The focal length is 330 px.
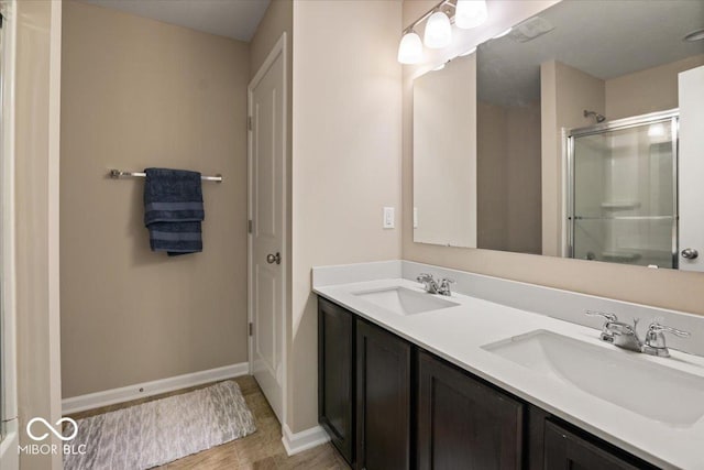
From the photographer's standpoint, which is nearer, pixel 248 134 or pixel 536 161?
pixel 536 161

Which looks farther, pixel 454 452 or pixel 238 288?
pixel 238 288

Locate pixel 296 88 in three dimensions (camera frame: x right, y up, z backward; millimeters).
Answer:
(-270, 712, -1598)

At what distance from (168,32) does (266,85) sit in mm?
833

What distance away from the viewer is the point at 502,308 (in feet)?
4.32

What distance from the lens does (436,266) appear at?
1.71 meters

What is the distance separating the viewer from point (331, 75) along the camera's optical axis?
5.51 ft

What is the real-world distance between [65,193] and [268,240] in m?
1.23

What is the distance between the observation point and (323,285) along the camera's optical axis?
1.69 metres

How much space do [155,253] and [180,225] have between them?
0.92 ft

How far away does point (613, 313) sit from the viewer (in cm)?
104

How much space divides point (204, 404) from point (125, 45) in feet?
7.63

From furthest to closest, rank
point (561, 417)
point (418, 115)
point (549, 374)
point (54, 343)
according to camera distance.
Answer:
point (418, 115) → point (54, 343) → point (549, 374) → point (561, 417)

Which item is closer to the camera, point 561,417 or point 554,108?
point 561,417

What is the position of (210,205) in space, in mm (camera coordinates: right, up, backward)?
(-1015, 213, -2357)

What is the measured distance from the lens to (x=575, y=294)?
113 cm

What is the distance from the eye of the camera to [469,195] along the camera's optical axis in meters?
1.58

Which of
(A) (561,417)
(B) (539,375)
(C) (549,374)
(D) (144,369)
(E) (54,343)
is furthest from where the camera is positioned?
(D) (144,369)

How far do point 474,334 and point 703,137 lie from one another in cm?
81

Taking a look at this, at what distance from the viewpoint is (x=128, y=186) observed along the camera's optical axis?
2.12m

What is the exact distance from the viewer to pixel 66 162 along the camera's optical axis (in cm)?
196

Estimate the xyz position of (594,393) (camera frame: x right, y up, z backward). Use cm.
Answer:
(67, -44, -91)

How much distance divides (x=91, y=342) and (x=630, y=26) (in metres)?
2.99
